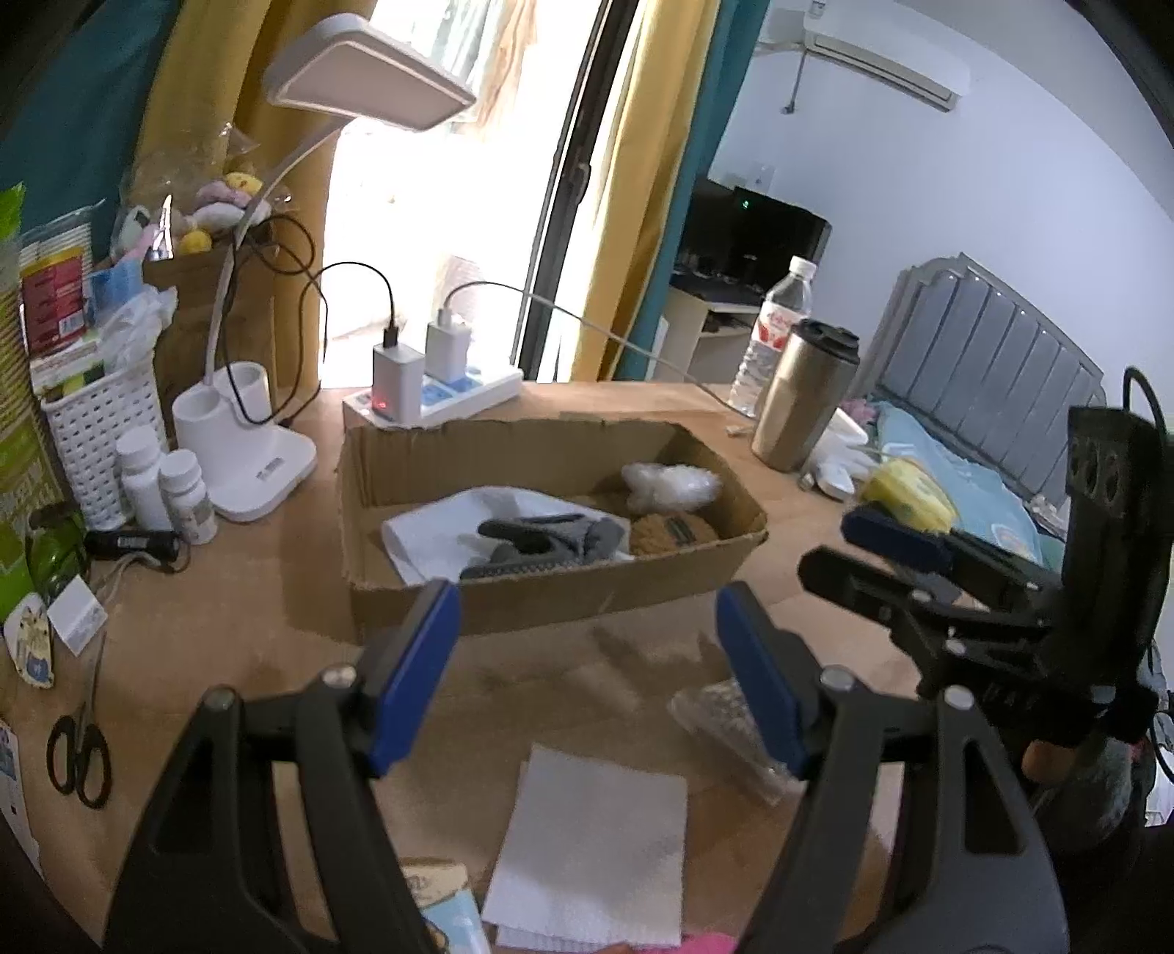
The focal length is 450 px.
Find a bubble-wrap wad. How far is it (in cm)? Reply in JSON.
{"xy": [672, 485], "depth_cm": 30.9}
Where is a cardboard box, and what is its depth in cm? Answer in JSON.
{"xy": [558, 595], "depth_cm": 23.3}
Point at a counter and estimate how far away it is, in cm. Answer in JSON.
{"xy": [220, 632], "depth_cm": 18.6}
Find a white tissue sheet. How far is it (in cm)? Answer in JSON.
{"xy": [595, 852], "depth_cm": 15.7}
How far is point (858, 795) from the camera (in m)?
0.045
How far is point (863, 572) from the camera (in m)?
0.133
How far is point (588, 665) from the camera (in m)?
0.247
